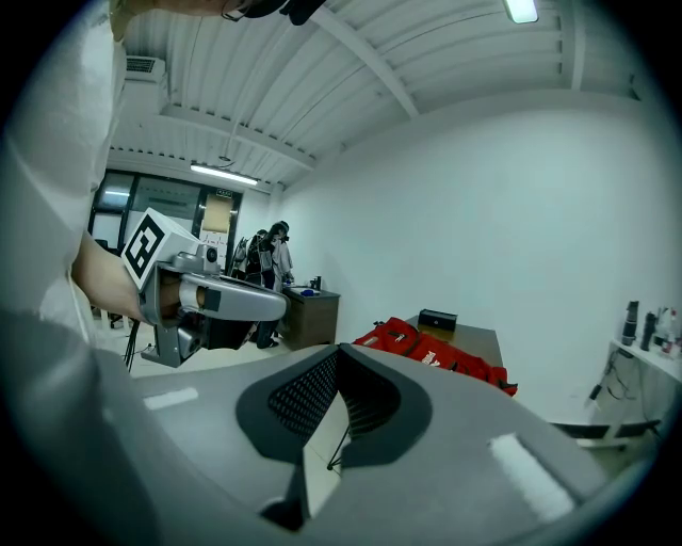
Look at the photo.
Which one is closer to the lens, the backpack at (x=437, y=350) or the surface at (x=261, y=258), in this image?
Pretty sure it's the backpack at (x=437, y=350).
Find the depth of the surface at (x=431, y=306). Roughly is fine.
That's 1.1 m.
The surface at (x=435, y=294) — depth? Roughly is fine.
1.1 m.
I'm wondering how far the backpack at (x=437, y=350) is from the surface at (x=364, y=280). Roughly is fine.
Straight line: 1.2 m.
